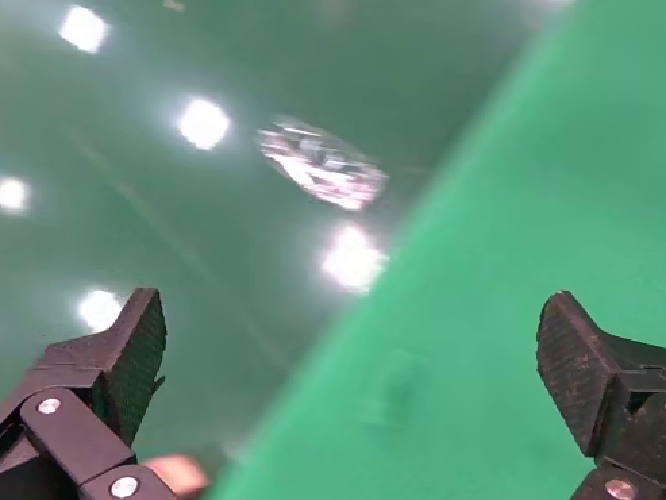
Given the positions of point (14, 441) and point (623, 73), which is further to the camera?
point (623, 73)

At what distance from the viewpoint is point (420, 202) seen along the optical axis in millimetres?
257

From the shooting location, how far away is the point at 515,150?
0.780ft

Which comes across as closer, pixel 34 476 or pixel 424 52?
pixel 34 476

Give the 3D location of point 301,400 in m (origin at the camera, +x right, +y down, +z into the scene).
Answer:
(-0.015, 0.072, 0.276)

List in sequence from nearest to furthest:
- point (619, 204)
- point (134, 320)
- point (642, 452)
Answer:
point (642, 452) < point (134, 320) < point (619, 204)

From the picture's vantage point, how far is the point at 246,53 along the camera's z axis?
32.1cm

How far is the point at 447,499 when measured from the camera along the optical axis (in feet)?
0.771

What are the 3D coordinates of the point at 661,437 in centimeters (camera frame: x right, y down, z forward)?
(5.3, 3.1, 9.5)

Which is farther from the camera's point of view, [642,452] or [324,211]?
[324,211]

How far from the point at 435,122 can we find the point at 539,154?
0.048 meters

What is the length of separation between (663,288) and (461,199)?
0.082m

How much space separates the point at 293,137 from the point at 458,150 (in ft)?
0.287

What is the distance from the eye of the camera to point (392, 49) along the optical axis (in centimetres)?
27.4

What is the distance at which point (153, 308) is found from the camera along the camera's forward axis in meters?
0.147

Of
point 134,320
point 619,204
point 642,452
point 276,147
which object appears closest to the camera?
point 642,452

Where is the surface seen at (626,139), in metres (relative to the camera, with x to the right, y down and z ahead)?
(0.105, -0.040, 0.216)

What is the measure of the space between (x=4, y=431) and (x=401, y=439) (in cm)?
17.8

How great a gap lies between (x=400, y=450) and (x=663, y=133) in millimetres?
158

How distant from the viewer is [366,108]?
10.91 inches

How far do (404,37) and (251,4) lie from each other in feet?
0.326

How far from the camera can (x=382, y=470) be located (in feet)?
0.822

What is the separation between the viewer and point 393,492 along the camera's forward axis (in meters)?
0.247
